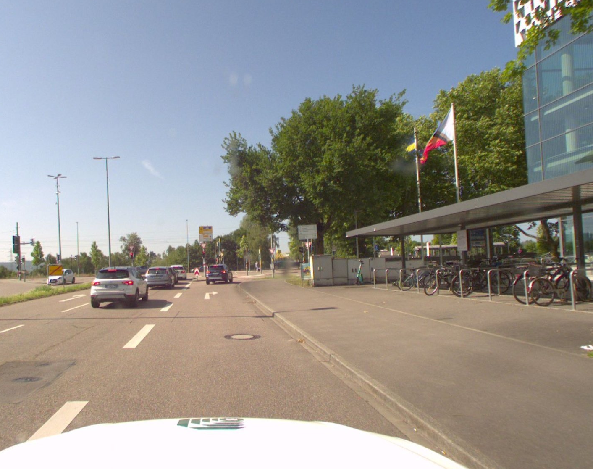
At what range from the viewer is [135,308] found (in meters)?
13.9

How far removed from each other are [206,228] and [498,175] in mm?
34179

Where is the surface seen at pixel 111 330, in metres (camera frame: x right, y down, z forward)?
(-4.39, 2.26, 8.87)

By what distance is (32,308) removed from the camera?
546 inches

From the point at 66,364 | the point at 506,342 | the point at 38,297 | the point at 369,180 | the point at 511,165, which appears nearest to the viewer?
the point at 66,364

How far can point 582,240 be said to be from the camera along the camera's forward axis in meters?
11.8

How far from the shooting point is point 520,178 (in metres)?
45.1

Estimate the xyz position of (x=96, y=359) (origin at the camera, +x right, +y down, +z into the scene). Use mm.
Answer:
(-3323, 2055, 6130)

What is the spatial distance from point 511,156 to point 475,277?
36.0m

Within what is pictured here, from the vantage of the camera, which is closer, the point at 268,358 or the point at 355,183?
the point at 268,358

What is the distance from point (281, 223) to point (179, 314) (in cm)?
1996

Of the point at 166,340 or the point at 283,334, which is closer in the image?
the point at 166,340

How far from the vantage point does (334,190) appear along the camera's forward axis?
70.5 ft

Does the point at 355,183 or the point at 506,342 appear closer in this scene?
the point at 506,342

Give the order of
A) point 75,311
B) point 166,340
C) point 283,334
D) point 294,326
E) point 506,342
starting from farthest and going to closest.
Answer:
1. point 75,311
2. point 294,326
3. point 283,334
4. point 166,340
5. point 506,342

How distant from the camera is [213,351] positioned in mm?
6954

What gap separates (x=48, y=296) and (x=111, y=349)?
51.1ft

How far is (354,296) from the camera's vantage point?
50.5ft

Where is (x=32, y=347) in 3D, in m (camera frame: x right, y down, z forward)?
(-5.08, 2.14, 6.86)

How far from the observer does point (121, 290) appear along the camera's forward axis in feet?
44.4

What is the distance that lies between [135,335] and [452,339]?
609cm

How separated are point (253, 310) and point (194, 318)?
265 cm

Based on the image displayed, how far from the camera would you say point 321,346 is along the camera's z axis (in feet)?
23.2
